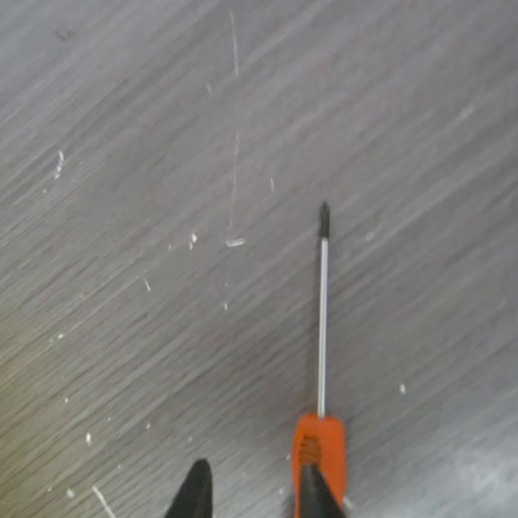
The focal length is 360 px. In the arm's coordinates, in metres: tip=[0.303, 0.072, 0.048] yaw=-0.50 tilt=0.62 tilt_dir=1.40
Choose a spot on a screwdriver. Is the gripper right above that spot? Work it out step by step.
Screwdriver: pixel (319, 439)
Going straight down, the gripper lands at: (280, 434)
Gap right in the image ≈ 0.015 m
Gap up in the image ≈ 0.001 m
Image right, in the arm's axes = (cos(yaw), sin(yaw)) = (cos(-0.50), sin(-0.50)) = (0.878, -0.479)
Image up, in the arm's axes = (-sin(yaw), cos(yaw)) = (0.479, 0.878)
Move = gap right × image right + gap up × image up = 0.015 × (0.878, -0.479) + 0.001 × (0.479, 0.878) = (0.014, -0.006) m
Target = tip + move = (0.303, 0.072) + (0.014, -0.006) = (0.317, 0.066) m
Length of the move = √(0.014² + (-0.006)²) = 0.015 m
Lined up (within 0.02 m)? 0.015 < 0.02, so yes
